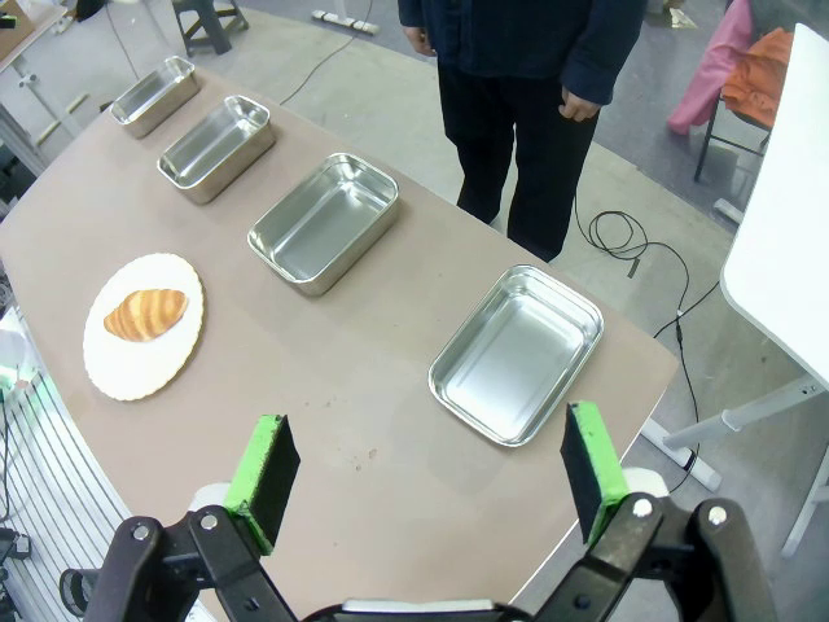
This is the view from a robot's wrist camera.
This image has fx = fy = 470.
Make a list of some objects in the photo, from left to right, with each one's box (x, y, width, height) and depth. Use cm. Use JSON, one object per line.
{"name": "white plate", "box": [83, 254, 120, 146], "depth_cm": 56.0}
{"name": "croissant", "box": [104, 289, 84, 53], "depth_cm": 56.2}
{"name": "rectangular metal tray", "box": [110, 56, 89, 81], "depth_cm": 80.6}
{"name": "rectangular metal tray", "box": [157, 96, 118, 107], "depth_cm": 70.0}
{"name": "rectangular metal tray", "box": [247, 153, 152, 142], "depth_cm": 62.1}
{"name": "rectangular metal tray", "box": [429, 266, 175, 180], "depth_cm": 52.4}
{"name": "white table", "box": [644, 25, 185, 530], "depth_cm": 54.0}
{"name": "pink cloth", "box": [667, 0, 86, 135], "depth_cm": 125.1}
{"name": "orange cloth", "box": [721, 29, 73, 99], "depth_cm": 126.8}

